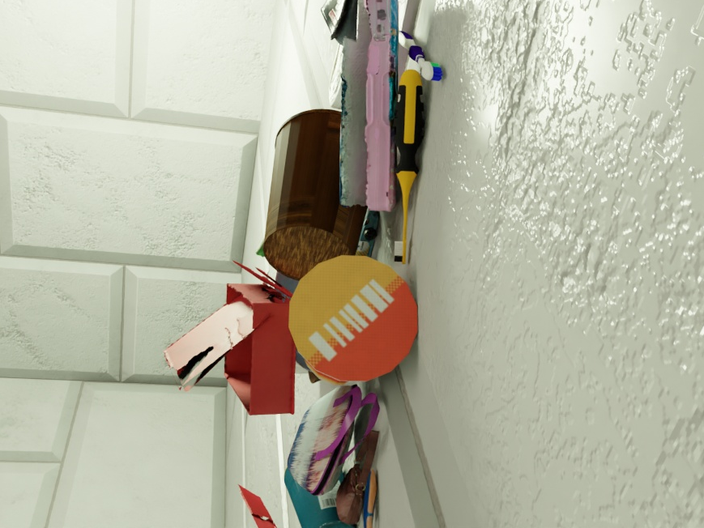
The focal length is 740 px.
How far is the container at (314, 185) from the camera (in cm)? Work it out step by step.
Endpoints: (324, 109), (299, 279)
Physical size ~ 20.0 cm
Size in pixels = sqrt((324 - 299)**2 + (279 - 109)**2) = 172 px
Distance = focal length * physical size / size in pixels = 740 * 20.0 / 172 = 86.0 cm
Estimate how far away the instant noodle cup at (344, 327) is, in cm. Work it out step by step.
Endpoints: (288, 319), (417, 319)
Physical size ~ 13.4 cm
Size in pixels = 417 - 288 = 129 px
Distance = focal length * physical size / size in pixels = 740 * 13.4 / 129 = 76.9 cm
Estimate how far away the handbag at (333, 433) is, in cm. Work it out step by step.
Endpoints: (361, 388), (296, 483)
Physical size ~ 13.2 cm
Size in pixels = sqrt((361 - 296)**2 + (483 - 388)**2) = 115 px
Distance = focal length * physical size / size in pixels = 740 * 13.2 / 115 = 84.9 cm
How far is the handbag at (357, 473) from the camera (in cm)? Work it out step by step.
Endpoints: (372, 430), (349, 525)
Physical size ~ 11.1 cm
Size in pixels = sqrt((372 - 349)**2 + (525 - 430)**2) = 98 px
Distance = focal length * physical size / size in pixels = 740 * 11.1 / 98 = 83.8 cm
